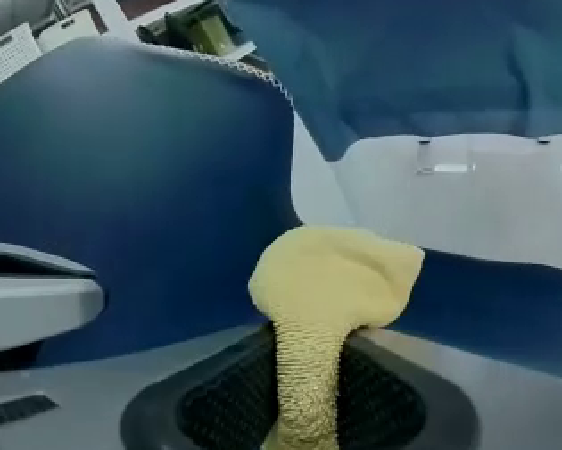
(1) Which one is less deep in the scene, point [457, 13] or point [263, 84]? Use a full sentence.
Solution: Depth-wise, of point [457, 13] and point [263, 84], the nearer is point [457, 13].
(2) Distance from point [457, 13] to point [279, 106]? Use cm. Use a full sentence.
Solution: The distance separating point [279, 106] and point [457, 13] is roughly 23cm.
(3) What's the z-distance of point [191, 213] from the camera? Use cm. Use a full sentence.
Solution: The z-distance from the camera to point [191, 213] is 31cm.
